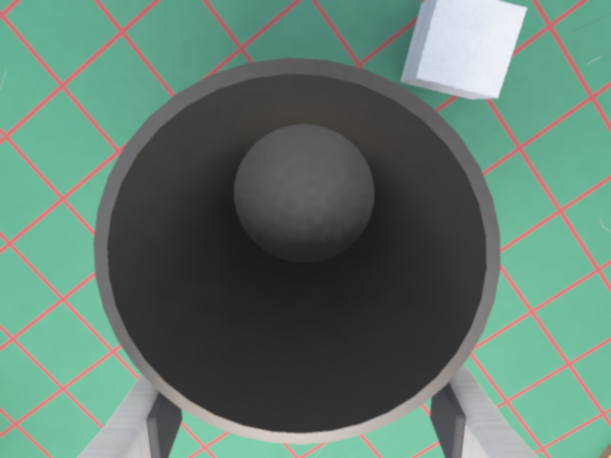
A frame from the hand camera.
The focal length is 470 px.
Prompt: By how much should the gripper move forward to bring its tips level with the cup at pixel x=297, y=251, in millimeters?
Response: 73 mm.

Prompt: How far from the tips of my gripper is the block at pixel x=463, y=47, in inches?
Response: 4.6 in.

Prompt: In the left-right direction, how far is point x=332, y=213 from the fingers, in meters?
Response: 0.011 m to the right.

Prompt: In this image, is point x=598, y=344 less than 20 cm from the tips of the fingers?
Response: Yes.

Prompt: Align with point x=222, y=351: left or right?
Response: Left.

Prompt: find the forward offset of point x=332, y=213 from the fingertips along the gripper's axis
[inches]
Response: 2.9 in.

